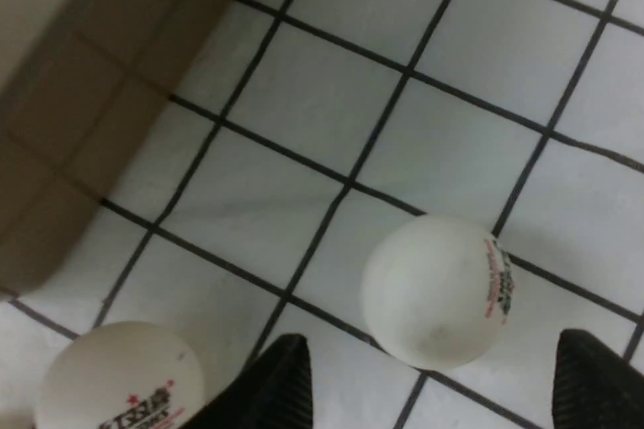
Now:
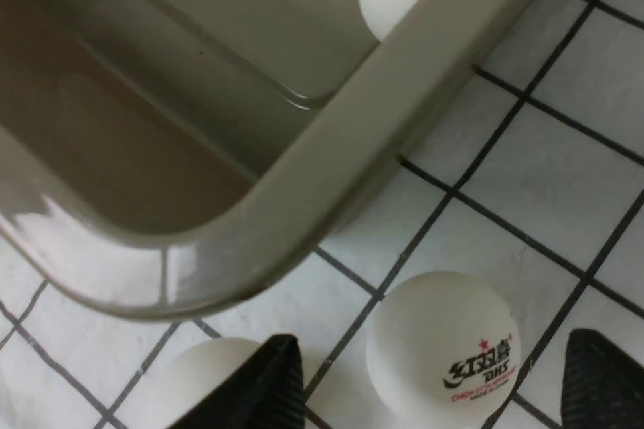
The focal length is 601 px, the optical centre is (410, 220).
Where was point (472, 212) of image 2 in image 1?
[173, 246]
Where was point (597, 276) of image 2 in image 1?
[295, 293]
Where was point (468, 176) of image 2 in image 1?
[169, 210]
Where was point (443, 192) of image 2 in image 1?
[144, 230]
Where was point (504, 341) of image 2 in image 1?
[161, 390]
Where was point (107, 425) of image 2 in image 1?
out of view
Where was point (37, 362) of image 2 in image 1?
out of view
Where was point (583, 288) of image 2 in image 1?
[282, 306]
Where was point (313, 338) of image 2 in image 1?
[24, 398]
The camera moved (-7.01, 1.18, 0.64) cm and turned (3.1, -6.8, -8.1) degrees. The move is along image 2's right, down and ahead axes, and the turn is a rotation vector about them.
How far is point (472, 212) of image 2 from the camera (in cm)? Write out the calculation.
Match in image 1: (173, 246)
Lens distortion: small
Without the rotation = (173, 246) rotated by (-3.1, 6.8, 8.1) degrees = (248, 249)
Parallax in x = 248 - 472 = -224 px
Pixels from centre = 248 - 410 = -162 px
Depth = (focal length · move right - pixels from centre · move ahead) / parallax = (601 · (-7.01) - (-162) · 0.64) / (-224) = (-4213.01 - (-103.68)) / (-224) = -4109.33 / (-224) = 18.3 cm
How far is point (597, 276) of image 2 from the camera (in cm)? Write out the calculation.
Match in image 1: (295, 293)
Lens distortion: small
Without the rotation = (295, 293) rotated by (-3.1, 6.8, 8.1) degrees = (356, 313)
Parallax in x = 356 - 597 = -241 px
Pixels from centre = 356 - 410 = -54 px
Depth = (focal length · move right - pixels from centre · move ahead) / parallax = (601 · (-7.01) - (-54) · 0.64) / (-241) = (-4213.01 - (-34.56)) / (-241) = -4178.45 / (-241) = 17.3 cm
